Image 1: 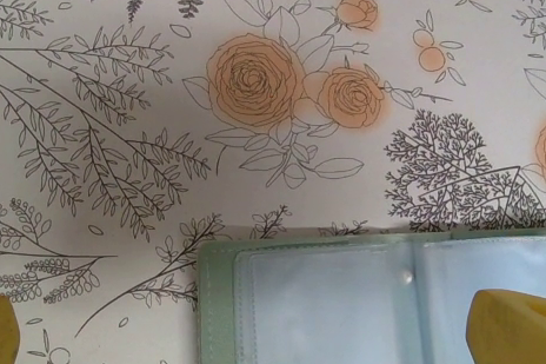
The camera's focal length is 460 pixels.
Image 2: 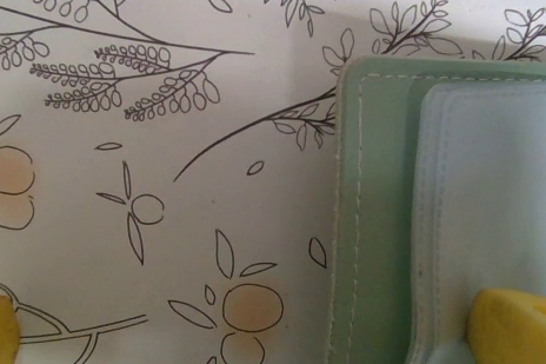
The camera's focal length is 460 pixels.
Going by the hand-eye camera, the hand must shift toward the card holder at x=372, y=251 up.
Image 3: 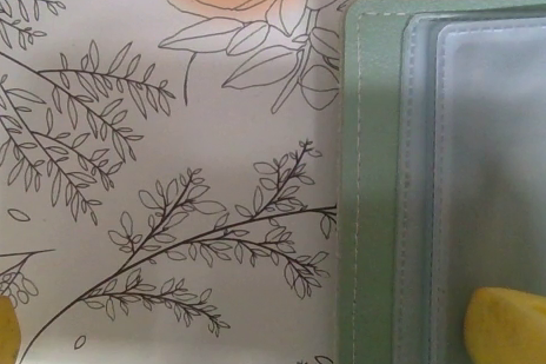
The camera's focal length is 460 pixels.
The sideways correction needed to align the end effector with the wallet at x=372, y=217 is 0.03 metres to the right.
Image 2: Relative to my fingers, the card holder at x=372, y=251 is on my right.
